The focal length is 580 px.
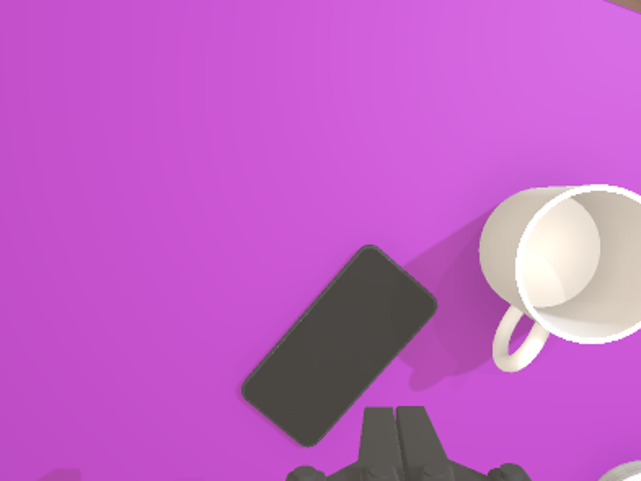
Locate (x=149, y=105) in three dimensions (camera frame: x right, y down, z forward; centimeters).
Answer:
(-11.4, -9.1, 40.4)

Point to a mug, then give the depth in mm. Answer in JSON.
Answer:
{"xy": [574, 266], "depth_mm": 390}

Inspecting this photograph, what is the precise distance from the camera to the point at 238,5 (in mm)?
395

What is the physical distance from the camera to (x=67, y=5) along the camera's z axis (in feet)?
1.320

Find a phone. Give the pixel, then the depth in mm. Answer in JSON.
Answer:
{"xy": [340, 346], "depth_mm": 400}

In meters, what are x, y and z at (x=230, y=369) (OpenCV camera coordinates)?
(-0.063, 0.092, 0.414)

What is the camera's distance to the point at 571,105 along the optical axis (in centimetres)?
38.6

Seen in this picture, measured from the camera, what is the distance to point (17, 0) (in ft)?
1.326

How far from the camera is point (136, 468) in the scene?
42.4cm

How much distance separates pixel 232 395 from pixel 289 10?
0.267 meters

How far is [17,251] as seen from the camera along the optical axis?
1.369 feet

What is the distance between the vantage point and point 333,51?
39.4 centimetres

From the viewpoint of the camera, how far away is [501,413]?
405 millimetres
